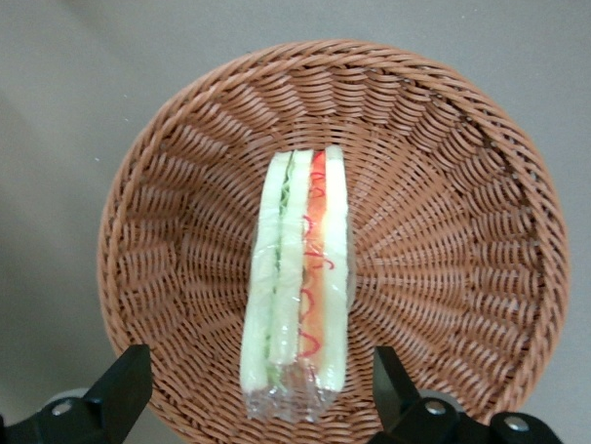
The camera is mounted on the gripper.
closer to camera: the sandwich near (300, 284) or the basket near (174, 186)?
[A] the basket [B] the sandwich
B
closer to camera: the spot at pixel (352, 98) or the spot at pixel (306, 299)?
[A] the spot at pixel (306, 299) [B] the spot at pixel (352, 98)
A
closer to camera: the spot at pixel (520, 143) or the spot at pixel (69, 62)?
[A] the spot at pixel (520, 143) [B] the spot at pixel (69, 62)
A
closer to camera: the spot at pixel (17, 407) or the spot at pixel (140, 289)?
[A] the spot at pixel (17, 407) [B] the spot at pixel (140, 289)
B
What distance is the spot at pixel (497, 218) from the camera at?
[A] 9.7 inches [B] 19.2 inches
A
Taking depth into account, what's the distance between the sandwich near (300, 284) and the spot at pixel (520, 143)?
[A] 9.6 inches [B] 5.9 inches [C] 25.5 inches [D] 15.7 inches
B
